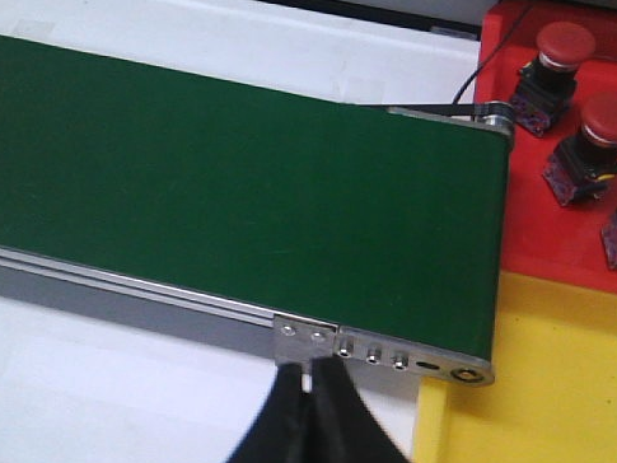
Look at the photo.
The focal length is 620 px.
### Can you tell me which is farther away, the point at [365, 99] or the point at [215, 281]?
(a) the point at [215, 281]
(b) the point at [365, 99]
(b)

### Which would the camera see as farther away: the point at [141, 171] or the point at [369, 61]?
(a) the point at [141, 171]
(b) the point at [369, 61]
(b)

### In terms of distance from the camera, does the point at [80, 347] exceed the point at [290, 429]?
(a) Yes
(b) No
(a)

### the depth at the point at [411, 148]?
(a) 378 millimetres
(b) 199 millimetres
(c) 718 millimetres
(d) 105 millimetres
(a)

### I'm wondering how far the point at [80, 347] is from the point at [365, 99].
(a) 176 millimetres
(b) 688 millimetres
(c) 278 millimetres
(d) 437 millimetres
(c)

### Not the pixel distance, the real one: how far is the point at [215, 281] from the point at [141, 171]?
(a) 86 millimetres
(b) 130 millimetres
(a)

